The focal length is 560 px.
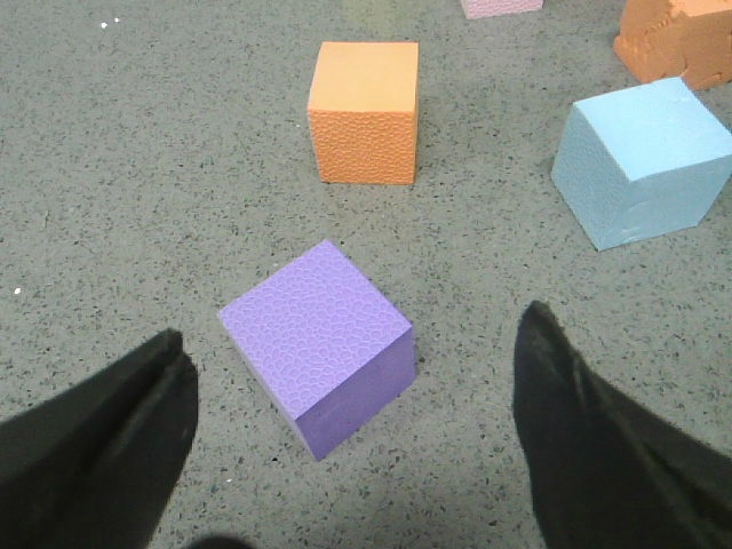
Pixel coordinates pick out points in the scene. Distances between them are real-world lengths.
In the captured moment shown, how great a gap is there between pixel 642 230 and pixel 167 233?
0.27 metres

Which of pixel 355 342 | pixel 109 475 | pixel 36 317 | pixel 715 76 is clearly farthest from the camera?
pixel 715 76

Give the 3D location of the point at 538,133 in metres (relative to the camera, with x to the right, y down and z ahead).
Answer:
(0.112, -0.076, 0.368)

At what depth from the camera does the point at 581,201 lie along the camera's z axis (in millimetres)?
315

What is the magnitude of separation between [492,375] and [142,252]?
212mm

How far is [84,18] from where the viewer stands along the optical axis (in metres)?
0.48

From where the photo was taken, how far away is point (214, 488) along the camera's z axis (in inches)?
9.98

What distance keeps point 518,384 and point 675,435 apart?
3.6cm

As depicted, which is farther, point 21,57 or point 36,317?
point 21,57

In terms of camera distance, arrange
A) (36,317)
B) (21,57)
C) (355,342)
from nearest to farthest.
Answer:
(355,342) → (36,317) → (21,57)

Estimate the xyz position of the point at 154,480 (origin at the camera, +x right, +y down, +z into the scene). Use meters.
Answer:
(-0.035, 0.038, 0.092)

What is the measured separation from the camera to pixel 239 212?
0.35 m

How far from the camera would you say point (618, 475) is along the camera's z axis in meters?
0.08

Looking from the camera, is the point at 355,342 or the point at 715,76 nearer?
the point at 355,342

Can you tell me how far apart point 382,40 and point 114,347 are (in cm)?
29.4

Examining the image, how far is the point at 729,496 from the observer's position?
2.52 inches

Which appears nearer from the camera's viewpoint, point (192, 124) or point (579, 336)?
point (579, 336)

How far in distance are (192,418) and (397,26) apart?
403 mm

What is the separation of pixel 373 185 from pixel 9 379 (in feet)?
0.74

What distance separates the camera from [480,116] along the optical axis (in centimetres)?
38.2

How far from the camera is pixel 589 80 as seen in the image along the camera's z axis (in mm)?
394

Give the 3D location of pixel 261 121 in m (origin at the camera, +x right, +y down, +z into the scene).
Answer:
(-0.074, -0.089, 0.393)

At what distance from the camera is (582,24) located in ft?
1.42
